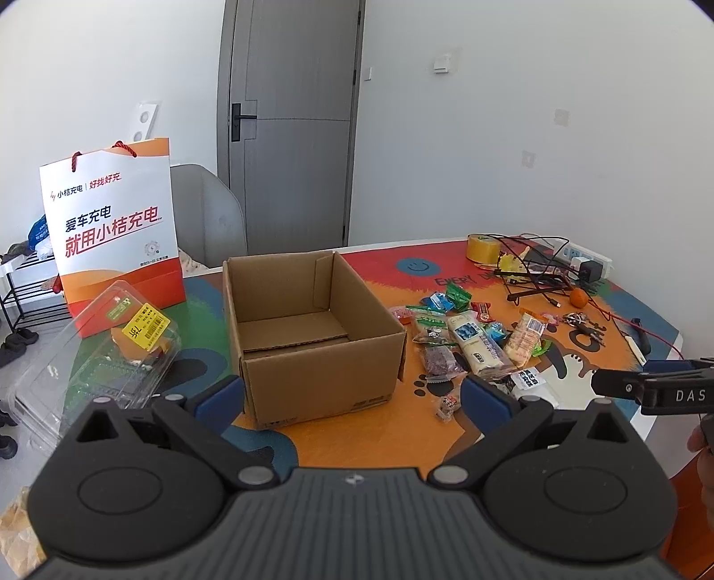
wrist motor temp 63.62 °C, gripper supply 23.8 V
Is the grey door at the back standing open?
No, the grey door is closed.
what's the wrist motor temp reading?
The wrist motor temp is 63.62 °C.
Q: distance between the spot at pixel (328, 90) and the orange-and-white paper bag located at (111, 222) in m?
1.8 m
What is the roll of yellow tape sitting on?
The colorful table
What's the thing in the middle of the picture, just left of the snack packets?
It's an open, empty brown cardboard box.
